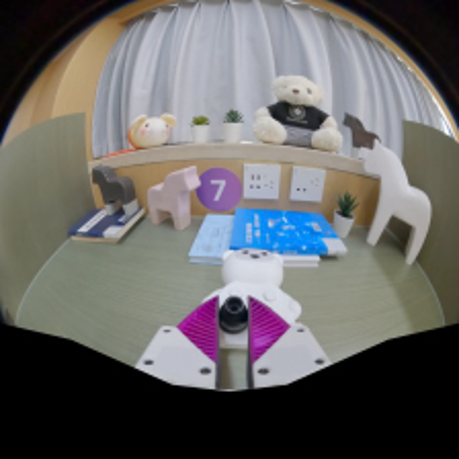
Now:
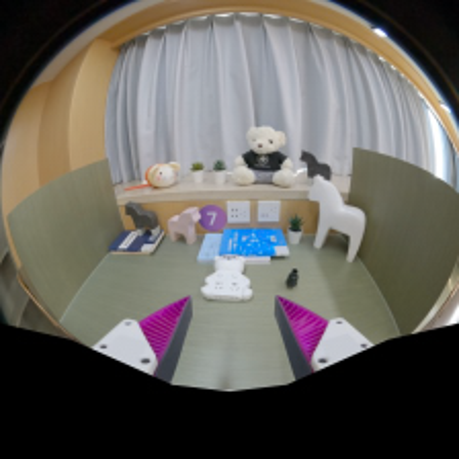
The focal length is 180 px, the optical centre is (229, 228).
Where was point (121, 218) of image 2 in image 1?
[92, 192]
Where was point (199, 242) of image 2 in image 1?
[196, 228]
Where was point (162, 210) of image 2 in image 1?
[143, 176]
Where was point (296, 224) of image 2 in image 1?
[347, 206]
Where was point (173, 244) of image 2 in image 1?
[154, 229]
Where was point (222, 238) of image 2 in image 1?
[233, 222]
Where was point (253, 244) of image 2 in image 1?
[287, 234]
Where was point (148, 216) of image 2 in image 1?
[120, 184]
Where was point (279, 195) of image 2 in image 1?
[324, 162]
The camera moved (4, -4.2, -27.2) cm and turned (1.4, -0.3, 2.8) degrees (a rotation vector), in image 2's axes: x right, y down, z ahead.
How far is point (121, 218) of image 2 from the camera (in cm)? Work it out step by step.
Same point in image 1: (92, 192)
Lens distortion: too large to triangulate
Depth ≈ 76.3 cm
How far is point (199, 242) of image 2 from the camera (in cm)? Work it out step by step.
Same point in image 1: (196, 228)
Lens distortion: small
With the camera's turn undone = (196, 228) rotated by (-1.4, 0.3, -2.8) degrees = (197, 234)
Parallax in y = 234 - 242 = -8 px, too small to triangulate
Depth ≈ 70.5 cm
